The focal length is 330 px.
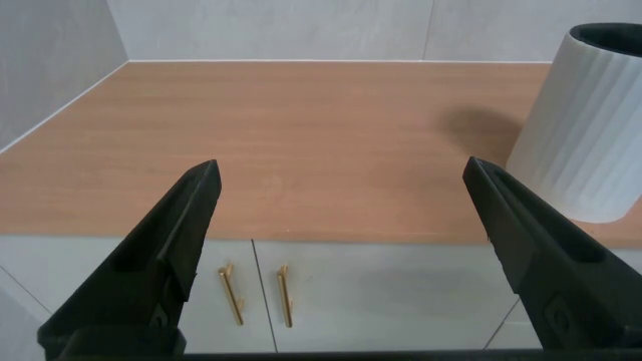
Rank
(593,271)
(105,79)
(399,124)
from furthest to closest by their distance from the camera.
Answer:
(105,79) → (399,124) → (593,271)

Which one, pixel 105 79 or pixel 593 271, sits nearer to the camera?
pixel 593 271

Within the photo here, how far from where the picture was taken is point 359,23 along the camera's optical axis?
31.54 inches

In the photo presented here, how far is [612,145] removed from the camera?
13.99 inches

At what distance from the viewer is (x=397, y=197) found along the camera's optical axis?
1.486 ft

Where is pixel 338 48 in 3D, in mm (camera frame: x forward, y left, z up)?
(842, -48, 353)

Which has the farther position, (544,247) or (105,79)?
(105,79)

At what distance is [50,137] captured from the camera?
0.58m

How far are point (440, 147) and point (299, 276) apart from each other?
12.33 inches

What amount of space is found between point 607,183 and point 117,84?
0.92 m

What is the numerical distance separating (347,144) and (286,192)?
15.3 cm

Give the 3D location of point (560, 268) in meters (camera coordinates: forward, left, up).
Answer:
(0.077, -0.058, -0.020)

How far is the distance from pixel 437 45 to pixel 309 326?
74.0 cm

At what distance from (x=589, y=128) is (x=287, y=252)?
0.38 m

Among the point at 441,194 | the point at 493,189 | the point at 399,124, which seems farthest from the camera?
the point at 399,124

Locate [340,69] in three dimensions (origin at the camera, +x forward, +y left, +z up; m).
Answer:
(0.816, -0.051, 0.289)

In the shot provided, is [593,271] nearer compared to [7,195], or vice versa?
[593,271]

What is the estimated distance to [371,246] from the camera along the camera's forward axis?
16.15 inches

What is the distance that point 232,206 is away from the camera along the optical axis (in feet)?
1.45

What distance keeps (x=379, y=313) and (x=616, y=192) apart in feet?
1.23

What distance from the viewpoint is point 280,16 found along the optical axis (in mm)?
790

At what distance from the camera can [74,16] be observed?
688 millimetres

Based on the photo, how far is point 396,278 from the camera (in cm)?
47.6
